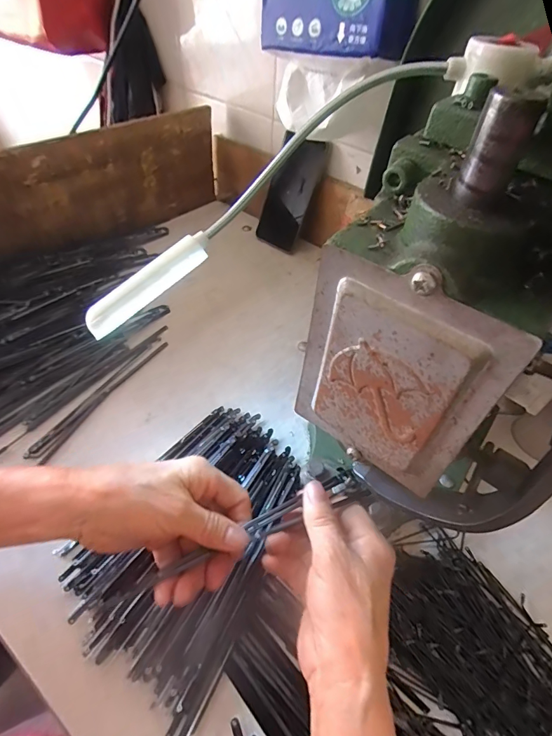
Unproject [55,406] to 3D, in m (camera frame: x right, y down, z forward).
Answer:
(-0.225, 0.039, 0.416)

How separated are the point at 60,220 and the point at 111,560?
45.7 centimetres

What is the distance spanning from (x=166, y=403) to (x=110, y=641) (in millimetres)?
212

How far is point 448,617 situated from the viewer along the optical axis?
302 mm

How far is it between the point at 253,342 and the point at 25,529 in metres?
0.317

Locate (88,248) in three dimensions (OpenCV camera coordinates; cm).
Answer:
(-26.6, -17.0, 57.5)

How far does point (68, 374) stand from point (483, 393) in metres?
0.417

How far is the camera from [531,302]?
0.148 metres

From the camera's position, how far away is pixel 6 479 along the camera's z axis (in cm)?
24.0

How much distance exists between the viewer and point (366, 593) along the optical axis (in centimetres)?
22.5

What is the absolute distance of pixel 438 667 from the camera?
28.1cm

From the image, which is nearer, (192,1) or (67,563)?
(67,563)

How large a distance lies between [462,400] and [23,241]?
1.810 feet

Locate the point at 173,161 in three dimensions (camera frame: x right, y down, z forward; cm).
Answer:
(-16.1, -32.6, 63.5)

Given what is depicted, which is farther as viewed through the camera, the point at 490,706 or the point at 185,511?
the point at 490,706

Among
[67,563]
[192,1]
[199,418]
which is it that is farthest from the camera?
[192,1]

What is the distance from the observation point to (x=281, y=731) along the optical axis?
258 mm

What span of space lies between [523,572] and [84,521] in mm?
345

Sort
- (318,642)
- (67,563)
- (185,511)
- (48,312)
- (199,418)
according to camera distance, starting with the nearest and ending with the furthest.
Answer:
1. (318,642)
2. (185,511)
3. (67,563)
4. (199,418)
5. (48,312)

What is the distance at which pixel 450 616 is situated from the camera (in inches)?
11.91

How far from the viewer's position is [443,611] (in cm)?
30.3

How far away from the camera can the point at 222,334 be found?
0.512 m

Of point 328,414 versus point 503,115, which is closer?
point 503,115
